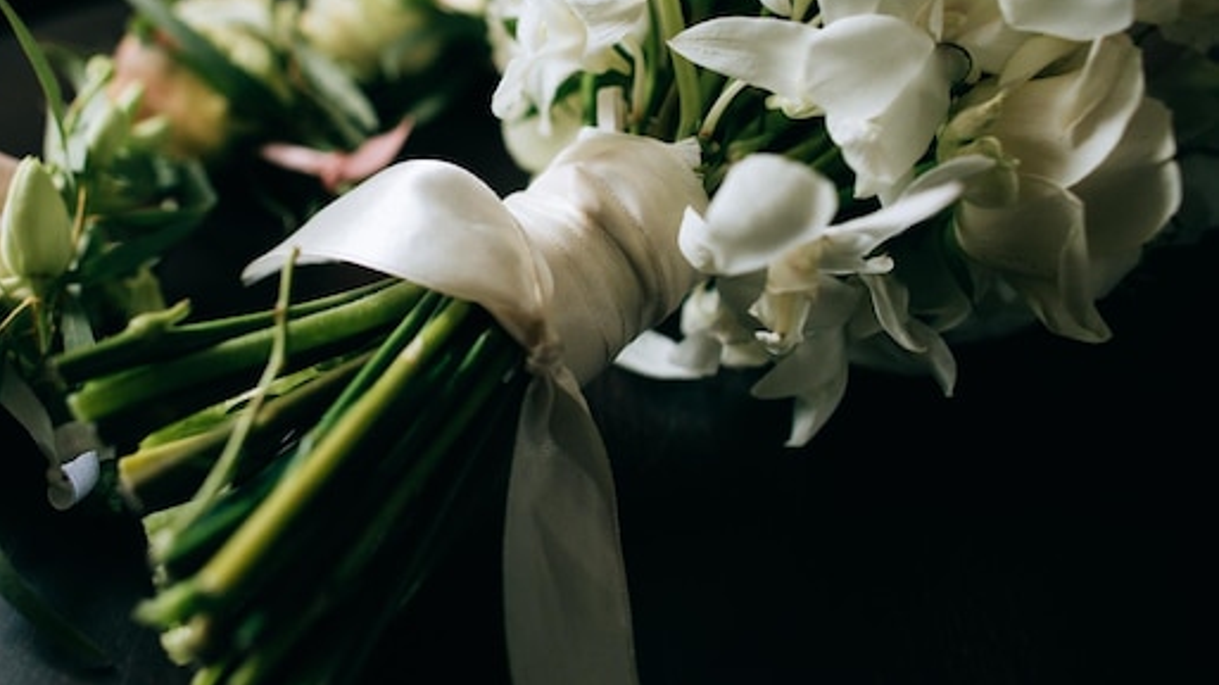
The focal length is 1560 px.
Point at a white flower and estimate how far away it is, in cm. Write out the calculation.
Pixel: (794, 281)
Edge pixels: (642, 372), (984, 167)
Size in the image = sqrt((984 - 642)**2 + (372 - 167)**2) = 399 px
Real size ~ 9.5 cm
Depth = focal length * real size / size in the image = 1560 * 9.5 / 399 = 37.1 cm
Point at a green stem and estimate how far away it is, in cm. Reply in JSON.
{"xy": [383, 531], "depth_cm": 36.0}
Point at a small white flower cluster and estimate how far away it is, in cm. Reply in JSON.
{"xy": [22, 267], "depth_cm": 41.8}
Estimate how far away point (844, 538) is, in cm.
42.4
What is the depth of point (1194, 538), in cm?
42.1
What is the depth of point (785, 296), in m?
0.377
